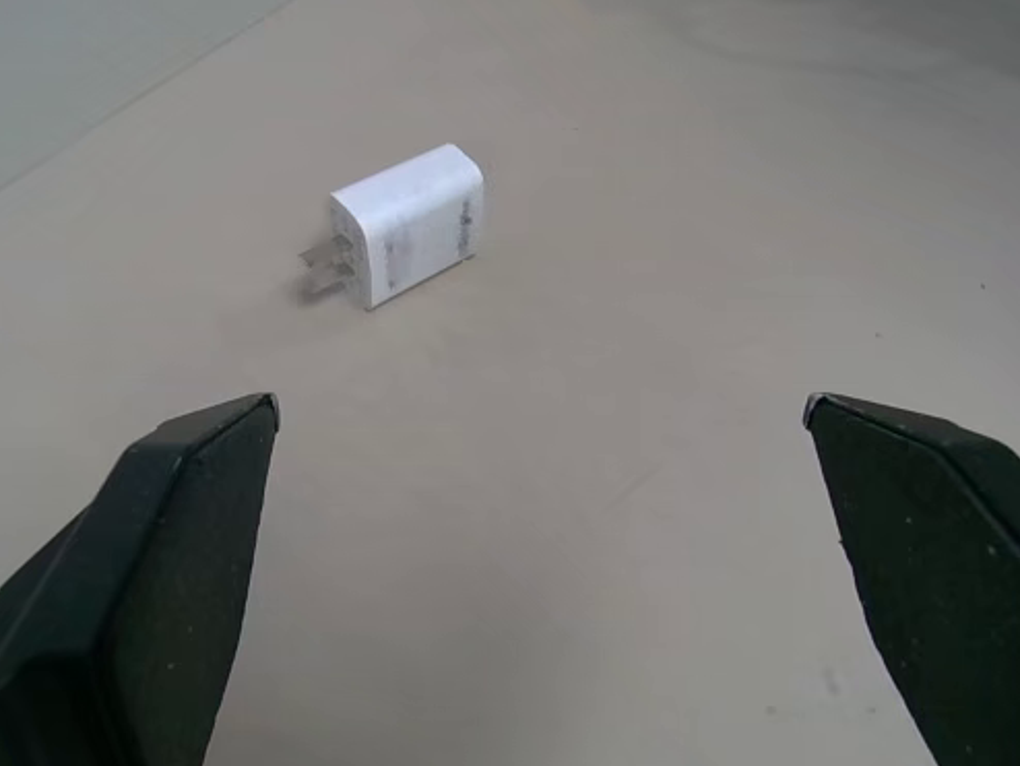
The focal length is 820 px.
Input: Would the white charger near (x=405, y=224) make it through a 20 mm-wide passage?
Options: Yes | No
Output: No
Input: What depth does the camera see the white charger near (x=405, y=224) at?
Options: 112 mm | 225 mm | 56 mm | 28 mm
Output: 225 mm
